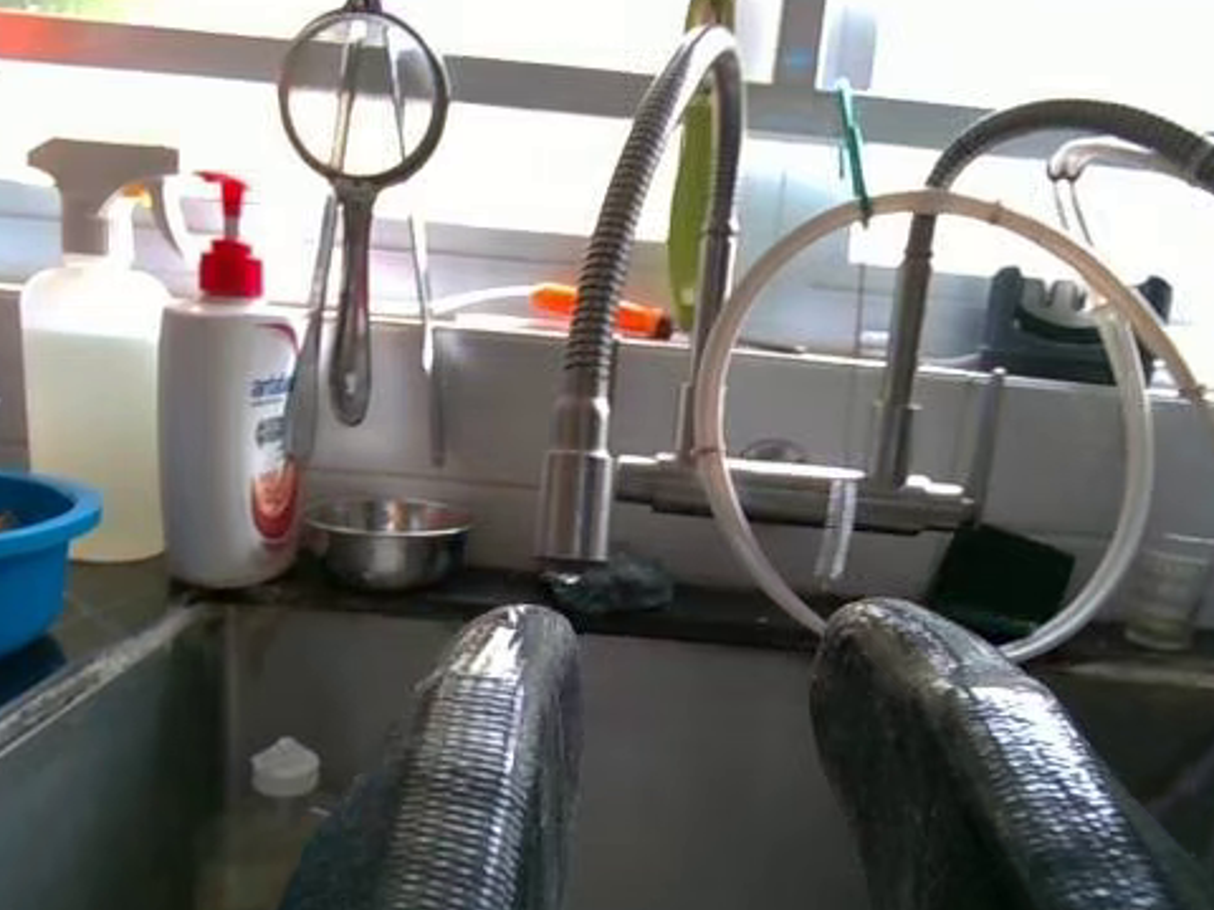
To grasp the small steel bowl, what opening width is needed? about 82mm
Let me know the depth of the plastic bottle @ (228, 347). about 459mm
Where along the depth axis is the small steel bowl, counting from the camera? about 493mm
